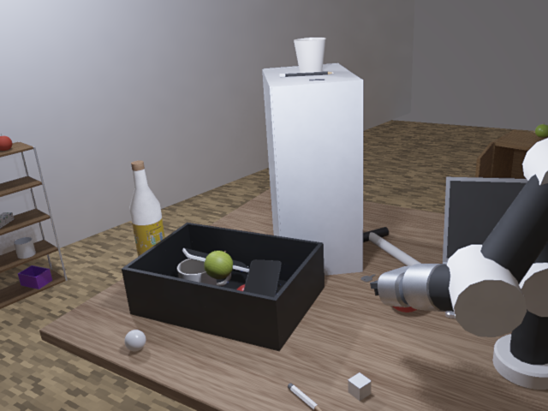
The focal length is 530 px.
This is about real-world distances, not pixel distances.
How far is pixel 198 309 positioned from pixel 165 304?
3.36 inches

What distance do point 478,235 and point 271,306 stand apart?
59.4 cm

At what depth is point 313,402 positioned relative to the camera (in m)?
0.92

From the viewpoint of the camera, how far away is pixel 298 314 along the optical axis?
114.3 centimetres

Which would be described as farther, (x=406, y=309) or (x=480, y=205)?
(x=480, y=205)

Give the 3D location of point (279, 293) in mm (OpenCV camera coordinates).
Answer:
(11, 173, 1048)

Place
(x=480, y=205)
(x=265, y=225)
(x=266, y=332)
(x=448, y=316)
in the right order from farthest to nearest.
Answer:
1. (x=265, y=225)
2. (x=480, y=205)
3. (x=448, y=316)
4. (x=266, y=332)

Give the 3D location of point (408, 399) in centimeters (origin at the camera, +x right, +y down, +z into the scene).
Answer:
(23.5, 33.7, 92.8)

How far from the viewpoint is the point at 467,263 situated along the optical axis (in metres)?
0.76

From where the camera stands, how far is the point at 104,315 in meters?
1.23

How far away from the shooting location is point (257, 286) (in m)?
1.14

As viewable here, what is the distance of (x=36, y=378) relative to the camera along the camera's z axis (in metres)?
2.13

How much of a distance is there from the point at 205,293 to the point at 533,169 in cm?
65.2

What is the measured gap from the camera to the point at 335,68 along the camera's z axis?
4.413 ft

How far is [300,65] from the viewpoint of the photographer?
4.217 ft

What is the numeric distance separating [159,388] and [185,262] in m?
0.34

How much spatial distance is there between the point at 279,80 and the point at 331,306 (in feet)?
1.74

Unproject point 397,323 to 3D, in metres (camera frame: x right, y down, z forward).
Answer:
(0.263, 0.250, 1.133)

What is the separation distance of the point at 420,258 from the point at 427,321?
0.28m

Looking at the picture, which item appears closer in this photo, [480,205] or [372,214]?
[480,205]

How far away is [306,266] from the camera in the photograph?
1.16m

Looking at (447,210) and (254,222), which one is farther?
(254,222)

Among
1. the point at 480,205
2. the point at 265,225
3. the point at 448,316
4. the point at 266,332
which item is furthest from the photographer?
the point at 265,225
